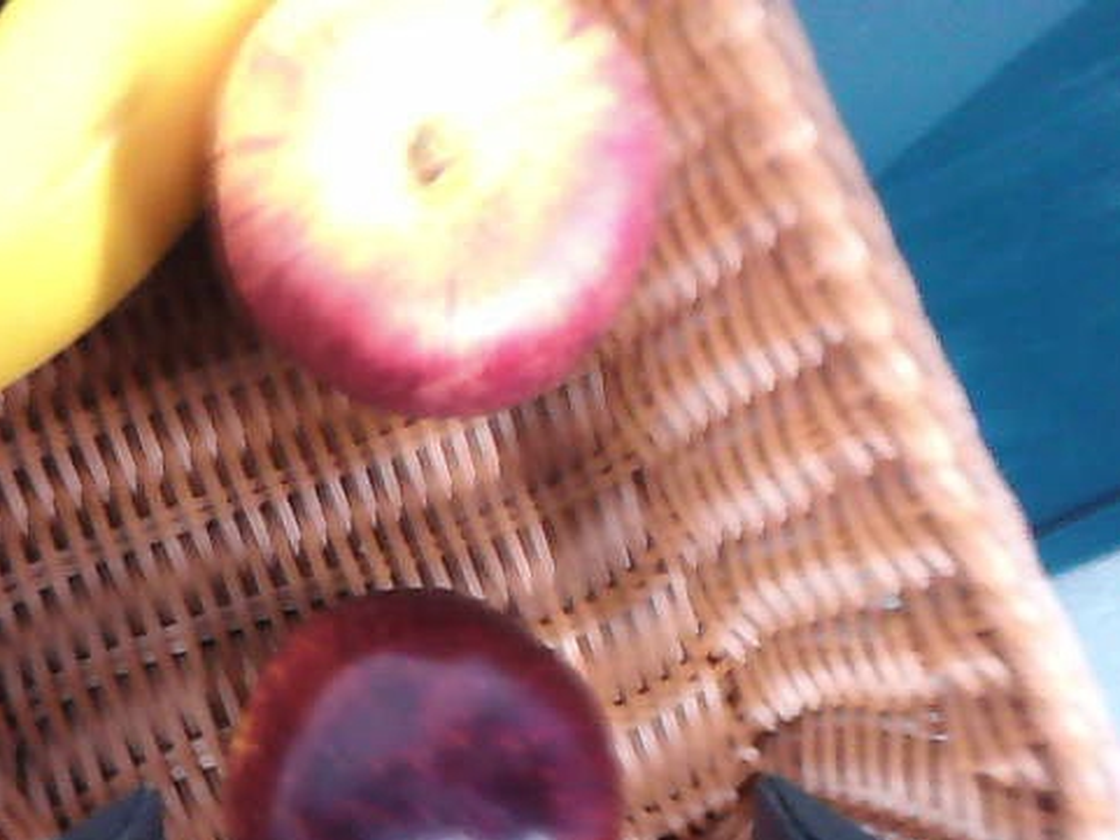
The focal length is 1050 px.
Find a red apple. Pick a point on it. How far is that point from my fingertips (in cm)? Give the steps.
Where the fingertips would meet: at (470, 814), depth ≈ 12.3 cm
Red apple: at (441, 164), depth ≈ 14.7 cm
Ahead = object depth - fingertip depth = 14.7 - 12.3 = 2.4 cm
Right of the fingertips ≈ -0.4 cm
Down from the fingertips ≈ -8.5 cm
Total distance = √(ahead² + right² + down²) = √(2.4² + (-0.4)² + (-8.5)²) = 8.8 cm
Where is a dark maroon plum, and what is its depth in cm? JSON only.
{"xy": [427, 803], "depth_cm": 14.3}
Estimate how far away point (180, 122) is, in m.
0.17
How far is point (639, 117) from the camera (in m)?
0.15
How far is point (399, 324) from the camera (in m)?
0.15
